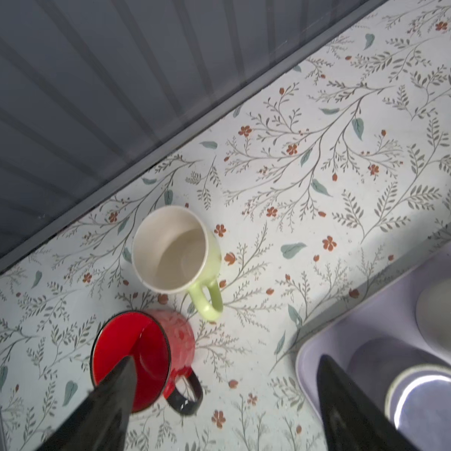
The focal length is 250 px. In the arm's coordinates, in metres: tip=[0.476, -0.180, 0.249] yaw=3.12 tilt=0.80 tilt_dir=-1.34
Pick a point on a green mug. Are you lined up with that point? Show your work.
Green mug: at (158, 249)
Going straight down, the gripper lands at: (270, 329)
Gap right in the image ≈ -0.116 m
Gap up in the image ≈ 0.085 m
Image right, in the arm's axes = (cos(yaw), sin(yaw)) = (cos(3.12), sin(3.12)) = (-1.000, 0.022)
Image up, in the arm's axes = (-sin(yaw), cos(yaw)) = (-0.022, -1.000)
Move = gap right · image right + gap up · image up = -0.116 · (-1.000, 0.022) + 0.085 · (-0.022, -1.000) = (0.114, -0.088) m
New position = tip + move = (0.476, -0.180) + (0.114, -0.088) = (0.590, -0.268) m
Length of the move = √(0.114² + (-0.088)²) = 0.144 m
Lined up (within 0.02 m)? 0.144 ≥ 0.02, so no
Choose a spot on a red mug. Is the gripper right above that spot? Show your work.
Red mug: at (146, 332)
Going straight down, the gripper lands at: (270, 329)
Gap right in the image ≈ -0.157 m
Gap up in the image ≈ -0.003 m
Image right, in the arm's axes = (cos(yaw), sin(yaw)) = (cos(3.12), sin(3.12)) = (-1.000, 0.022)
Image up, in the arm's axes = (-sin(yaw), cos(yaw)) = (-0.022, -1.000)
Move = gap right · image right + gap up · image up = -0.157 · (-1.000, 0.022) + (-0.003) · (-0.022, -1.000) = (0.157, 0.000) m
New position = tip + move = (0.476, -0.180) + (0.157, 0.000) = (0.633, -0.180) m
Length of the move = √(0.157² + 0.000²) = 0.157 m
Lined up (within 0.02 m)? 0.157 ≥ 0.02, so no
